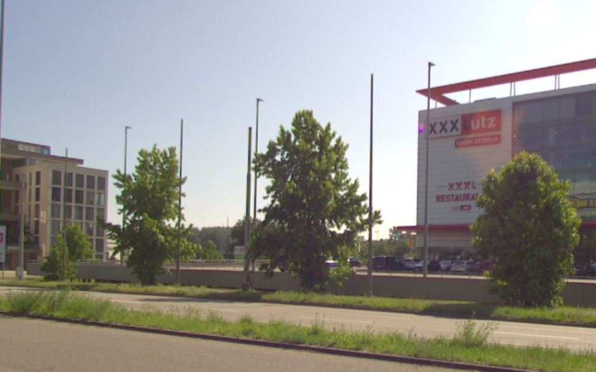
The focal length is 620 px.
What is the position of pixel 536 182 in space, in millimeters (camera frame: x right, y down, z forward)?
(10201, -128, 26093)

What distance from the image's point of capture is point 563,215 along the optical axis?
87.4 ft

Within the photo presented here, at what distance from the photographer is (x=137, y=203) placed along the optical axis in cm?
4641

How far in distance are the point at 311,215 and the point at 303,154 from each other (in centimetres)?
334

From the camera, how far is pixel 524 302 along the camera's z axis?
26.0 metres

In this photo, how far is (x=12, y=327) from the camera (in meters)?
13.7

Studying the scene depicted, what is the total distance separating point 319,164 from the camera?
118 feet

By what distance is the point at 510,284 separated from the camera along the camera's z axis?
28.5m

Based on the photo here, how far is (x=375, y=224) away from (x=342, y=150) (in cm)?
485

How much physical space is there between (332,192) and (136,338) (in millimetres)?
23230

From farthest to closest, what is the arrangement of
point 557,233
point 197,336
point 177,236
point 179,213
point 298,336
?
1. point 177,236
2. point 179,213
3. point 557,233
4. point 197,336
5. point 298,336

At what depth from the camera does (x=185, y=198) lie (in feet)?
156

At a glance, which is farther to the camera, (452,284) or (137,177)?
(137,177)

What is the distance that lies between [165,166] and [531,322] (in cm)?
3284

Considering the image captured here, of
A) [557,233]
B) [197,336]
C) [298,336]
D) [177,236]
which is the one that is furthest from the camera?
[177,236]

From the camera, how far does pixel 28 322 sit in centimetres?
1482

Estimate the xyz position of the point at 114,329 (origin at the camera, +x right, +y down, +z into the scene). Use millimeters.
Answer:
(-3876, 2969, 13185)

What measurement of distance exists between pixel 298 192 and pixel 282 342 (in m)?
23.4

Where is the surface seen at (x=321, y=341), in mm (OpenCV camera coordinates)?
(382, 2439, 9794)

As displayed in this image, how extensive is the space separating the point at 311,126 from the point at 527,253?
15.2 meters

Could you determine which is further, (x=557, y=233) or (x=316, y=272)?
(x=316, y=272)

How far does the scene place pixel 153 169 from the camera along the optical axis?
47.9m

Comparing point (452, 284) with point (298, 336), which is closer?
point (298, 336)
